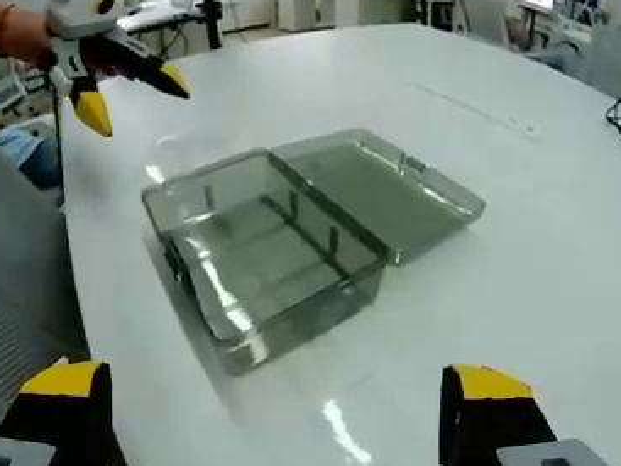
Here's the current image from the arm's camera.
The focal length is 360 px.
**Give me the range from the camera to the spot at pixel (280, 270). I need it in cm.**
Roughly 26.5 cm.

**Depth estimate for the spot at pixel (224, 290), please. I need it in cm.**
Roughly 24.9 cm.

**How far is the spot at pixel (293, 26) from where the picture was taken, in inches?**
Roughly 169.6 in.

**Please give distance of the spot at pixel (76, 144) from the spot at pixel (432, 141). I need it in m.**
Roughly 0.499 m.

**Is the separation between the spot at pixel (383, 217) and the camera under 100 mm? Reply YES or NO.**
NO.

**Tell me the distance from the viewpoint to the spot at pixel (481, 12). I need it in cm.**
Roughly 172.1 cm.

